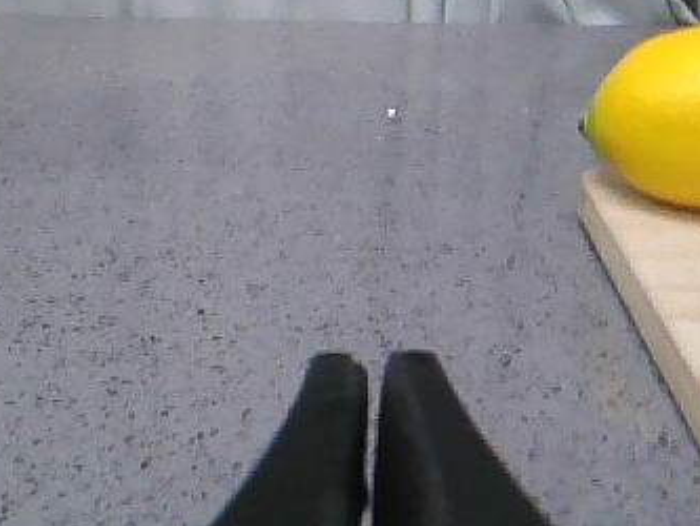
Along the viewing direction, how far away is the surface at x=389, y=150? 48.9 centimetres.
Now determine: the surface at x=652, y=314 or the surface at x=276, y=484, which is farther from the camera? The surface at x=652, y=314.
Range to the surface at x=534, y=297? 36.0 centimetres.
